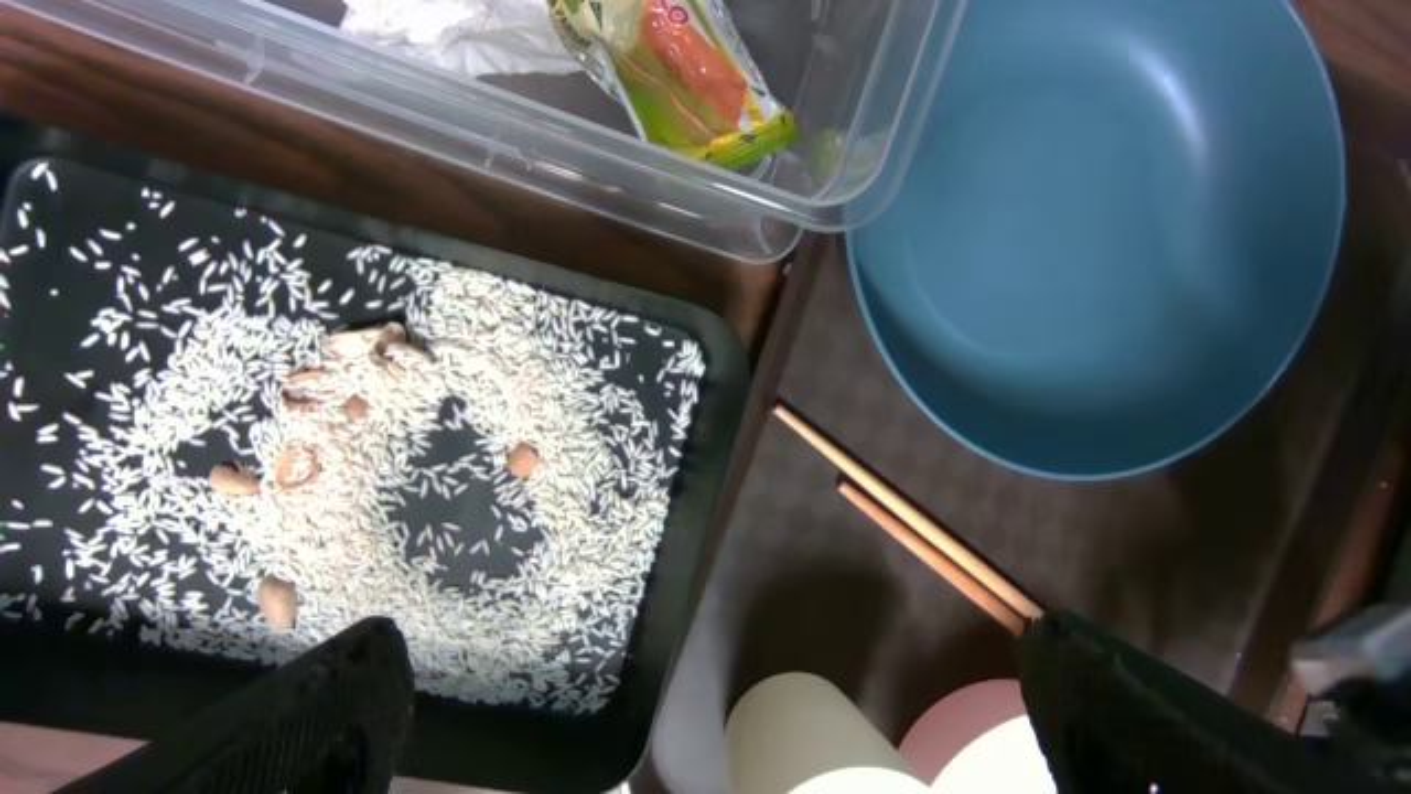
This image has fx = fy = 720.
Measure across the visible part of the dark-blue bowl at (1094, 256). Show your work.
True span: about 18.9 cm
Edges: (849, 239), (1337, 239)
Span in pixels = 1337 - 849 = 488 px
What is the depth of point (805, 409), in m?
0.30
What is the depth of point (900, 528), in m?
0.31
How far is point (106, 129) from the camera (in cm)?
24.7
